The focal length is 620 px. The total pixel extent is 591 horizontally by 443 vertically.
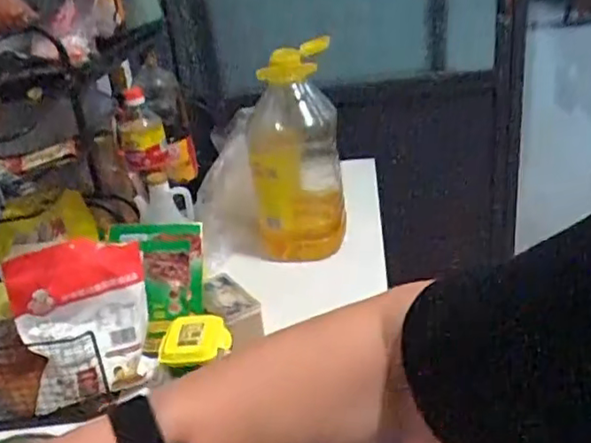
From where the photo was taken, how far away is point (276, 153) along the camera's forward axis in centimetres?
103.2

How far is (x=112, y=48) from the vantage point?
4.741 ft

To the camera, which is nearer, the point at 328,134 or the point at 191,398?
the point at 191,398

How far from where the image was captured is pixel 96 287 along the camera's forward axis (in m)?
0.772

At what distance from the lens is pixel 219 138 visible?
1392mm

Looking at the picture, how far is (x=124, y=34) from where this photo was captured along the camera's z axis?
1.404m

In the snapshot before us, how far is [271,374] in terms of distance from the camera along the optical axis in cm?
32.3

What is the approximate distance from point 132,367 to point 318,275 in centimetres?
38.6

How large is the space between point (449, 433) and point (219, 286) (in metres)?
0.618

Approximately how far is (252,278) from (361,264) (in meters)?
0.208

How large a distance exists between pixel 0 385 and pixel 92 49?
69.5 cm

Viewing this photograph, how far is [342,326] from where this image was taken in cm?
34.6

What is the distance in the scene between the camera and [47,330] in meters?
0.753

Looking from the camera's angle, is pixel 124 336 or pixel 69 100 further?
pixel 69 100

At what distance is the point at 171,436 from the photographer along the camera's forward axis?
302mm

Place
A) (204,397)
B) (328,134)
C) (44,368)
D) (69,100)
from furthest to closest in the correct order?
1. (328,134)
2. (69,100)
3. (44,368)
4. (204,397)

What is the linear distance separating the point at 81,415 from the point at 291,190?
48.4cm

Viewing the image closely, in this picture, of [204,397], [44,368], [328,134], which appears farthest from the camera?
[328,134]

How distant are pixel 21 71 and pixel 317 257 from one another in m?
0.566

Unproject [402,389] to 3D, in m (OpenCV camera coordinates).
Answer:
(0.056, 0.088, 0.323)

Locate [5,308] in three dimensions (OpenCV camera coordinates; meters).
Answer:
(-0.348, 0.105, 0.734)

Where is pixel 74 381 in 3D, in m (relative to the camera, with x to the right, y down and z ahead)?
(-0.272, 0.197, 0.751)

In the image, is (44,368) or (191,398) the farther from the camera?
(44,368)
